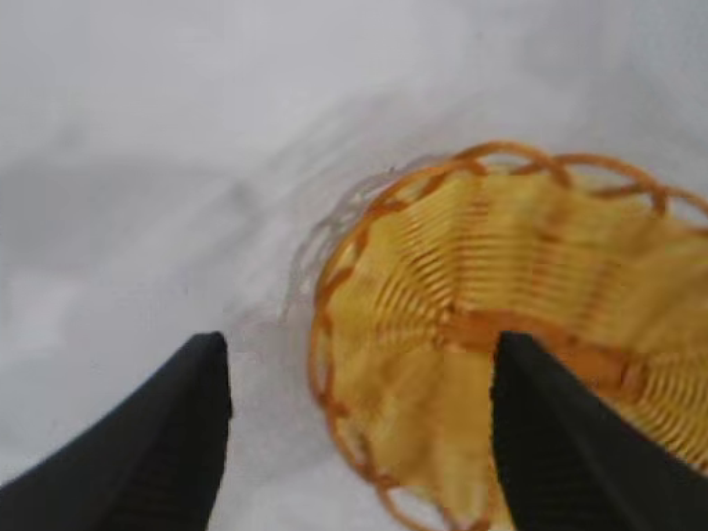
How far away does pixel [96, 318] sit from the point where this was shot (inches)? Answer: ~9.7 inches
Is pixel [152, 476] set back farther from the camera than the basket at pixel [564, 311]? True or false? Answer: false
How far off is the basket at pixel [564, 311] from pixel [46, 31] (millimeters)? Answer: ~199 millimeters
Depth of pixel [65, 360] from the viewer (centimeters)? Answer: ~24.5 centimeters
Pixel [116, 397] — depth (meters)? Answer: ~0.248 meters
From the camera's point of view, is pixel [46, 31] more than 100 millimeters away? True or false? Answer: true
